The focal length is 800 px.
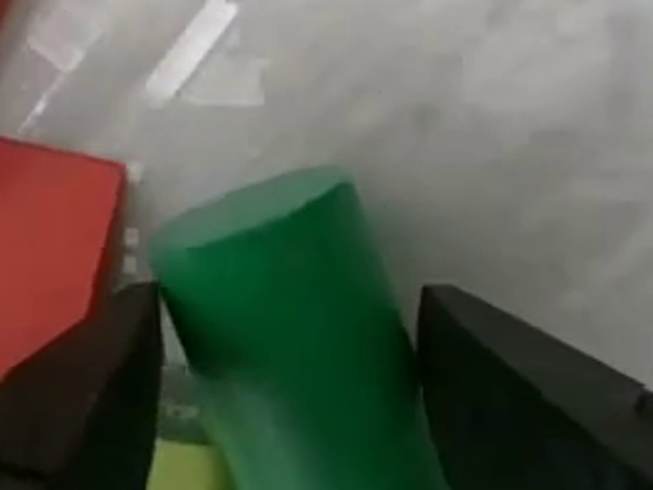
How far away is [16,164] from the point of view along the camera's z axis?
0.118 meters

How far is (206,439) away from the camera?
0.123 meters

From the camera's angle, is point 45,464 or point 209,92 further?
point 209,92

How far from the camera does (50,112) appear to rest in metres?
0.122

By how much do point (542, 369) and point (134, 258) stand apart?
2.73 inches

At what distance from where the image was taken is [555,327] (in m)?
0.132

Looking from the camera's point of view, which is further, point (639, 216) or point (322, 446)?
point (639, 216)

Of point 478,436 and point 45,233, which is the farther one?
point 45,233

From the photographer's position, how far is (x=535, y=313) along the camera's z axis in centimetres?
13.1

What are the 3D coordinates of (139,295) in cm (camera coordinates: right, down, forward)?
(-2.4, 0.6, 9.9)

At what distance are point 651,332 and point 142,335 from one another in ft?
0.267

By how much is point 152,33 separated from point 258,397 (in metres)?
0.057

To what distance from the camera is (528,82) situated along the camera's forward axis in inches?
4.81

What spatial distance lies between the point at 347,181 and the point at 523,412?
0.037 meters

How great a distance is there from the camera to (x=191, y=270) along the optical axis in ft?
0.319

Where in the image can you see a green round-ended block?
(285, 377)

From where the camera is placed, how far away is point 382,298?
10.6 centimetres

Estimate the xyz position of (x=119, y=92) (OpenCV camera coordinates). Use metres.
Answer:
(-0.033, -0.024, 0.121)
